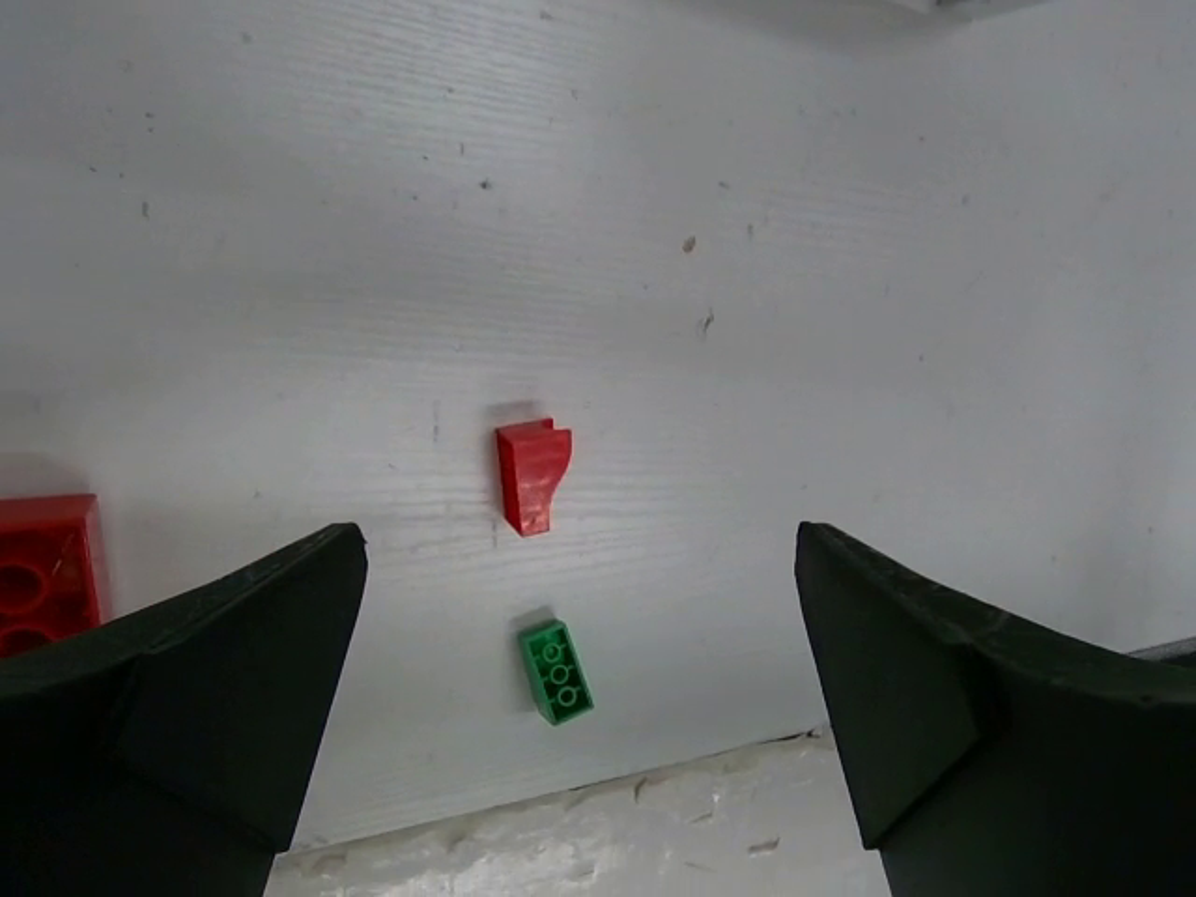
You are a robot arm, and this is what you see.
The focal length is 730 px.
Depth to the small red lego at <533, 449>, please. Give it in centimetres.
21.9 cm

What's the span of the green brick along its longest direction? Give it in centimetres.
3.5 cm

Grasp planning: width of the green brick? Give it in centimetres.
1.7 cm

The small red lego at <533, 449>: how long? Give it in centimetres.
3.4 cm

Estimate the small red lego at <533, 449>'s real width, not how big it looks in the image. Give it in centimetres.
1.9 cm

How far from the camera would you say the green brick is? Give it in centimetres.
25.2 cm

